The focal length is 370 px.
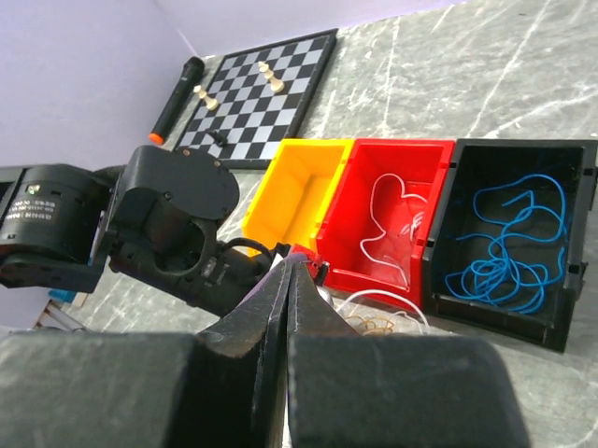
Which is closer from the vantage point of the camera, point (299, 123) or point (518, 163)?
point (518, 163)

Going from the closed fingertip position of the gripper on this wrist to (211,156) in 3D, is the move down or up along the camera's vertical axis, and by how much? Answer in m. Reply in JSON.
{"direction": "up", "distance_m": 0.063}

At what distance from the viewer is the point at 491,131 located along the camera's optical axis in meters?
0.459

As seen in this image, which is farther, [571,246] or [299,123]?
[299,123]

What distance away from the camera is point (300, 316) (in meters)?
0.087

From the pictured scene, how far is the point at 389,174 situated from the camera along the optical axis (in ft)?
1.560

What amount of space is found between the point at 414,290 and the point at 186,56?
0.901 m

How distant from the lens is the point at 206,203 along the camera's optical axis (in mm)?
229

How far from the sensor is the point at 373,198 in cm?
48.4

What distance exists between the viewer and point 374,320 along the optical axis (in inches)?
16.58

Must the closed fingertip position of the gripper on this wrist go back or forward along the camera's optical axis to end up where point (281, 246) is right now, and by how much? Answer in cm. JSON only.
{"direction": "forward", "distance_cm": 15.6}

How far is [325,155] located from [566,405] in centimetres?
36.9

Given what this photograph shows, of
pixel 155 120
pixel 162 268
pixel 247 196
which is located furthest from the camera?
pixel 155 120

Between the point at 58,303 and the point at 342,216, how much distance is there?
2.245ft

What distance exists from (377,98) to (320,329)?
564 millimetres

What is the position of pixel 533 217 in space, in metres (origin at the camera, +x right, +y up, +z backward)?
(0.234, 0.004, -0.374)

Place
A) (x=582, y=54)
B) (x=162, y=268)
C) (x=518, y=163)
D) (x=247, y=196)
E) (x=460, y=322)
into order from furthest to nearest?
(x=247, y=196)
(x=582, y=54)
(x=518, y=163)
(x=460, y=322)
(x=162, y=268)

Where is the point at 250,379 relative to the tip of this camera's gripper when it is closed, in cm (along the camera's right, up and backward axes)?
(-0.2, -0.3, 10.0)

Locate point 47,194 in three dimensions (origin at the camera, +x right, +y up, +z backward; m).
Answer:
(-0.171, 0.018, -0.241)

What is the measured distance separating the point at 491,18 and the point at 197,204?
55.5 centimetres

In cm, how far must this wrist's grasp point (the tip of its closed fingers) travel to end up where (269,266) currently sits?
16.2

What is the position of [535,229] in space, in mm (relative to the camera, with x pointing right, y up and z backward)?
(234, -7, -370)

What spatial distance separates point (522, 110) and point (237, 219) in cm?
43.7

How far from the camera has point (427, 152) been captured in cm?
40.8

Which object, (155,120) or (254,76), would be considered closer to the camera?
(254,76)

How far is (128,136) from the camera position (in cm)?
87.1

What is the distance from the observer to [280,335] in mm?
79
